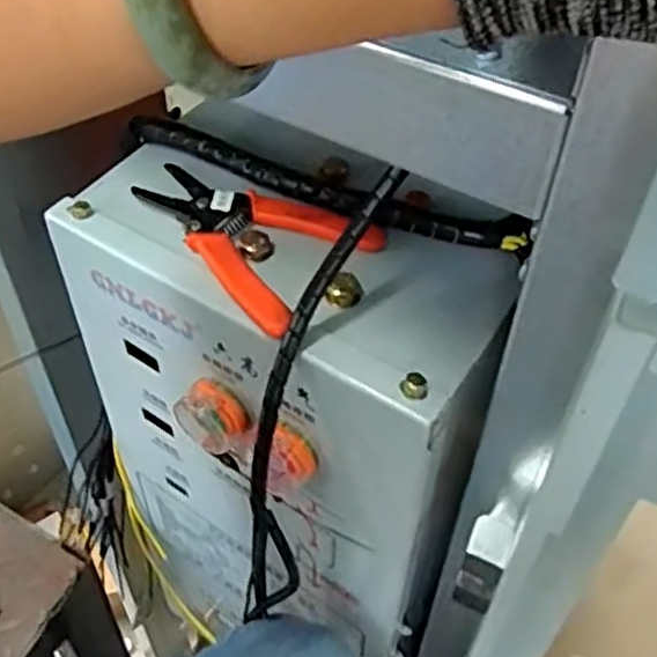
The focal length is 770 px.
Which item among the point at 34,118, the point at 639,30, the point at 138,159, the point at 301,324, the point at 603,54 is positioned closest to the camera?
the point at 639,30

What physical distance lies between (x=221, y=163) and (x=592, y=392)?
11.49 inches

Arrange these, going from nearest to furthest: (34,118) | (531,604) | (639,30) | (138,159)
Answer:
(639,30) → (34,118) → (531,604) → (138,159)

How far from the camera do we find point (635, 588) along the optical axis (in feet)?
5.817

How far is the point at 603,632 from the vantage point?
1.750 meters

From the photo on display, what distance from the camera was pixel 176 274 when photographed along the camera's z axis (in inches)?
17.39

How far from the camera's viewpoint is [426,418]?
0.388 m

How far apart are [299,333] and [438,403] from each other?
78 millimetres

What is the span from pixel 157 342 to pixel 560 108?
30.9 cm

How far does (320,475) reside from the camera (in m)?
0.487

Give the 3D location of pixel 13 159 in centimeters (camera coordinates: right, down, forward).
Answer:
(-33.7, -18.2, 78.2)

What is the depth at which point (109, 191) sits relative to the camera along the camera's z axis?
1.578ft

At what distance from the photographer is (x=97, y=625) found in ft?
2.350

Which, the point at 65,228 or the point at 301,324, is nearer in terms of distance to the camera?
the point at 301,324

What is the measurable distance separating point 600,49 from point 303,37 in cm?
13.3

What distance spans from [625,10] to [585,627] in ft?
5.983

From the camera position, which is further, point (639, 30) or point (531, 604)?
point (531, 604)

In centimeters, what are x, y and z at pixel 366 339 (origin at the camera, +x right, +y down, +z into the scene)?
(1.8, 0.4, 41.7)

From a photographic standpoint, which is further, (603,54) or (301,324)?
(301,324)

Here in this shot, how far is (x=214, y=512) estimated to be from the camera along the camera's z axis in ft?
2.115

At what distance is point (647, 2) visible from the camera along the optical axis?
0.390ft

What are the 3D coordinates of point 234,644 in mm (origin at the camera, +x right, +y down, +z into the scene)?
(-66, 208, 546)

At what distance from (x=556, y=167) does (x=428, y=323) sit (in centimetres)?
15.4
